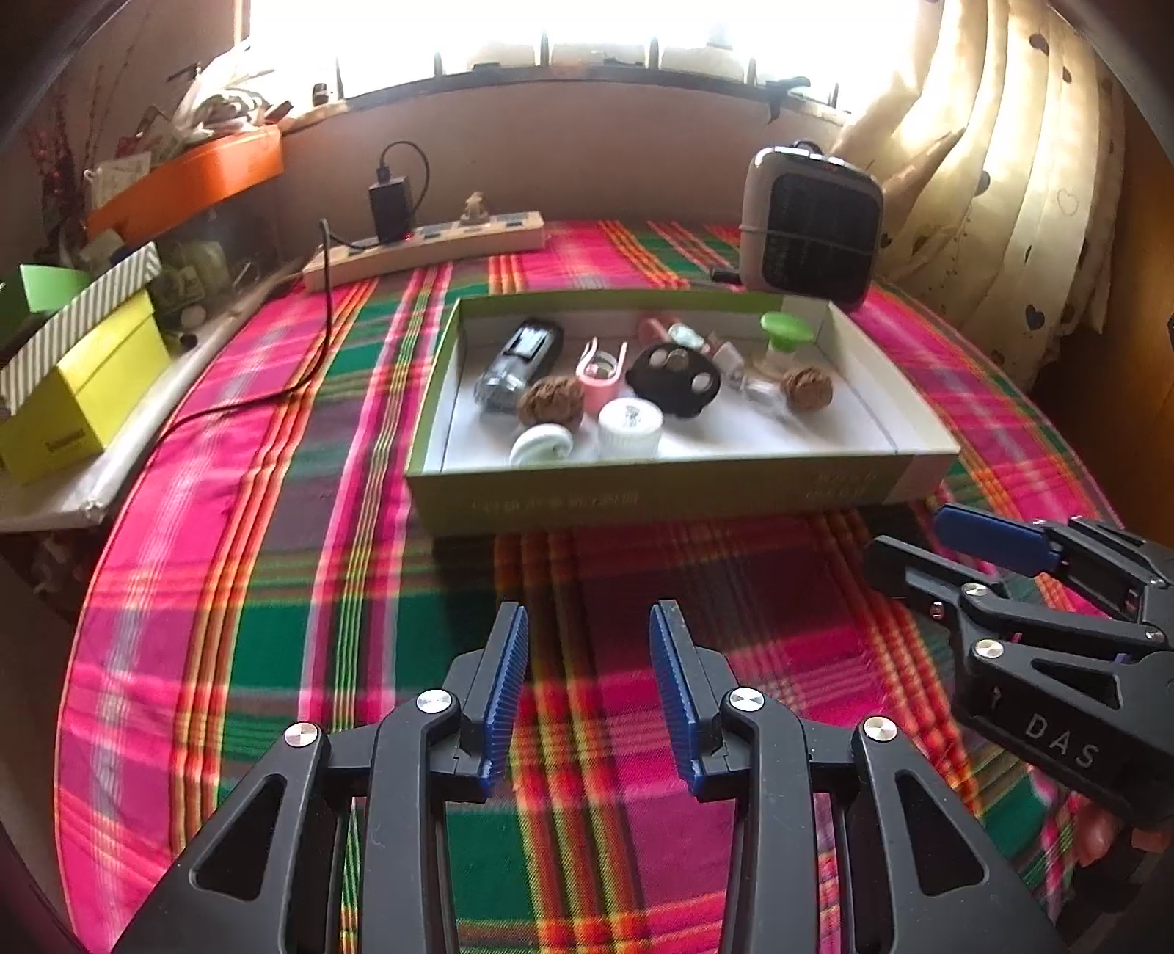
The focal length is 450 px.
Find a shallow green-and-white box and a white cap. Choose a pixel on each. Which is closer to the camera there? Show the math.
Shallow green-and-white box: at (660, 500), depth ≈ 16.1 cm
White cap: at (629, 428), depth ≈ 18.1 cm
Depths: 16.1 < 18.1
Closer: shallow green-and-white box
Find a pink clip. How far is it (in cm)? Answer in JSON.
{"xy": [603, 368], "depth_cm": 22.0}
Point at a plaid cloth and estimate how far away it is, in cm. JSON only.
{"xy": [293, 588], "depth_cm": 15.3}
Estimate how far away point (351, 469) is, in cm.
19.5
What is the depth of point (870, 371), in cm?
22.0
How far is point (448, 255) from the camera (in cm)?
38.0
